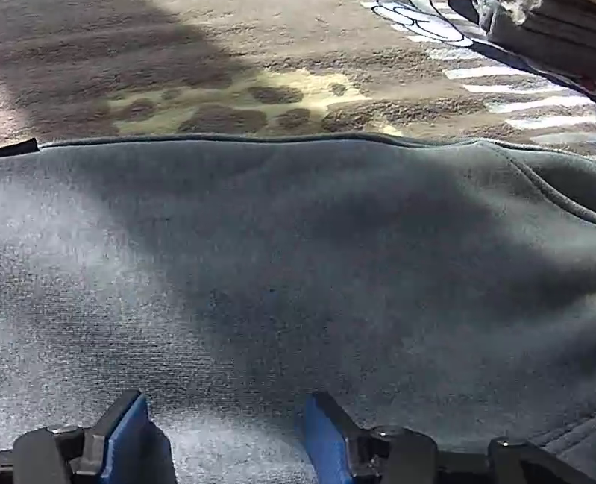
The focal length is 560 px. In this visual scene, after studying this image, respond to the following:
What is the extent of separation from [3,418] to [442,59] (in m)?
0.354

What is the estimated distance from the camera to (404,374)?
168 mm

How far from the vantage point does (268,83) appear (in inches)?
12.22

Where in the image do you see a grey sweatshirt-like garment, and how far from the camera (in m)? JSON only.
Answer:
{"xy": [206, 274], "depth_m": 0.186}

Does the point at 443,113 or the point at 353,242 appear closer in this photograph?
the point at 353,242

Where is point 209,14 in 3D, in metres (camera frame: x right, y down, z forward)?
(-0.059, -0.164, 0.372)

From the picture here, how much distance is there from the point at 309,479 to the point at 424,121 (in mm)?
227

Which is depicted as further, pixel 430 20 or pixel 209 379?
pixel 430 20

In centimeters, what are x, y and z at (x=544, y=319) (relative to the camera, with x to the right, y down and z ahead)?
(9.4, 2.8, 19.4)

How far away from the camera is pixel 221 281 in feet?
0.606

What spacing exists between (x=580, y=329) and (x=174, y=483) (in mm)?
155

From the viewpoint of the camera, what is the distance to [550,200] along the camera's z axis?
0.245 m

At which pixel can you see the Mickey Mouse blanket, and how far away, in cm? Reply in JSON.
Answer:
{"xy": [192, 20], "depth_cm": 36.1}

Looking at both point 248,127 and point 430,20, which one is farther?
point 430,20

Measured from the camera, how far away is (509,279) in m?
0.204

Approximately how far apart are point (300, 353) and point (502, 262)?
0.093 metres

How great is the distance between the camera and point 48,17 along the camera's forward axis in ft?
1.152

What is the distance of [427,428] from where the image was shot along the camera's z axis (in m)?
0.154

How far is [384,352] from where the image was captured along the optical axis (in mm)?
174
